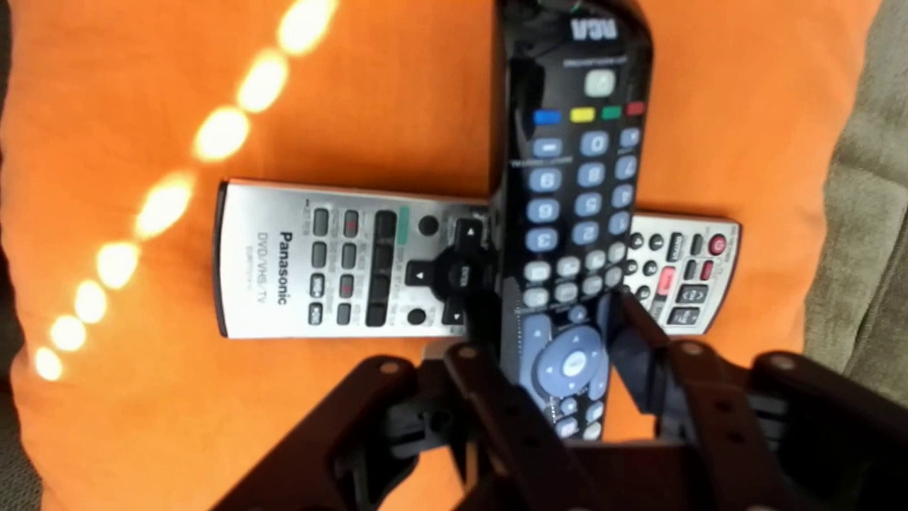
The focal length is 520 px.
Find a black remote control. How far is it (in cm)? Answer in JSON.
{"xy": [578, 43], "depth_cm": 12.3}
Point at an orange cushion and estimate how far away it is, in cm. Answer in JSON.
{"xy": [159, 403], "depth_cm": 18.4}
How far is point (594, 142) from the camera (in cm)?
13.2
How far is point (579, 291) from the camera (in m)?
0.149
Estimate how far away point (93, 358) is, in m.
0.180
